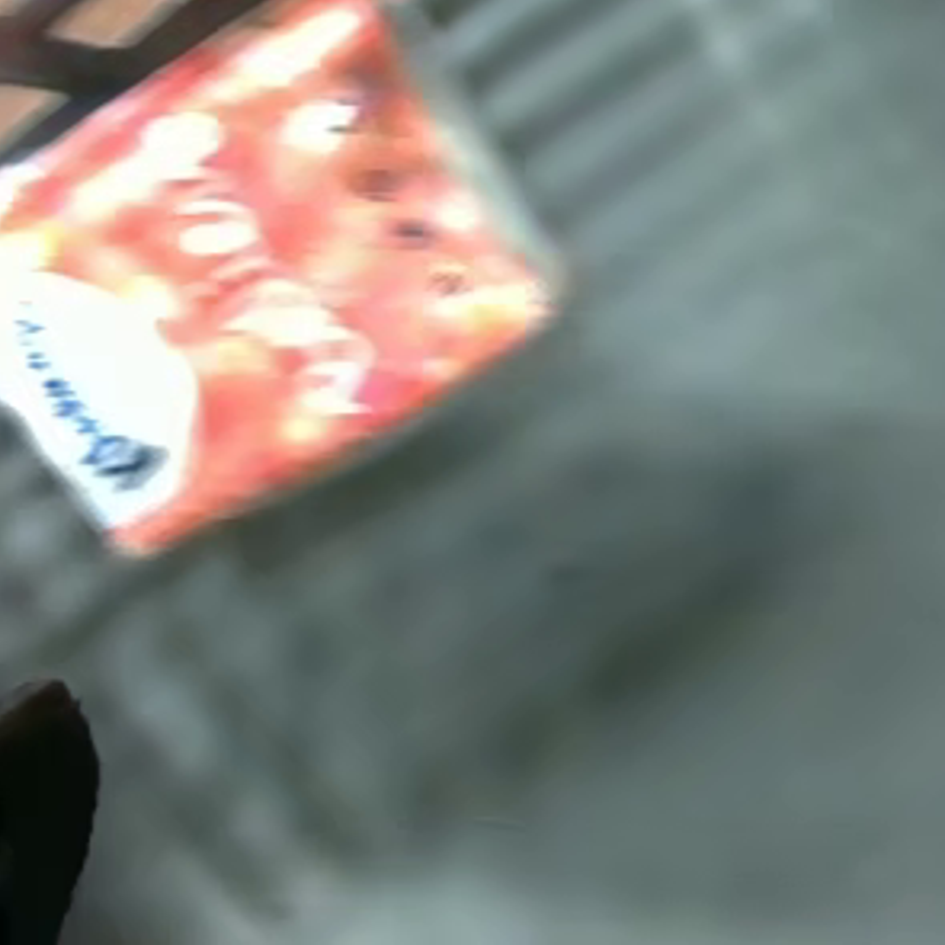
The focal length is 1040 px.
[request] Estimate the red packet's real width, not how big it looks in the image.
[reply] 7.1 cm
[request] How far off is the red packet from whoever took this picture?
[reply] 13.5 cm
